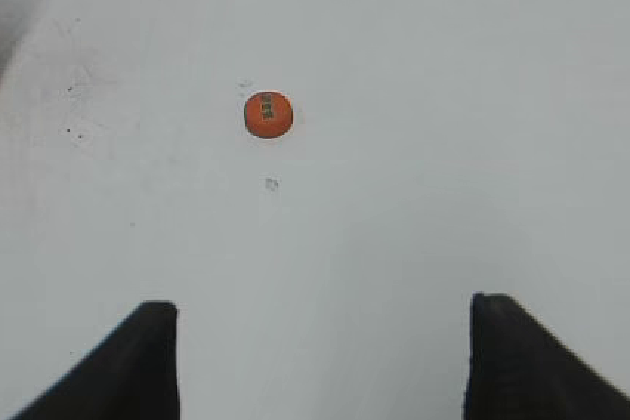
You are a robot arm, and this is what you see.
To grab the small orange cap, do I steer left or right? left
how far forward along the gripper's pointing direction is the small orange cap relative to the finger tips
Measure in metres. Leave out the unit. 0.321
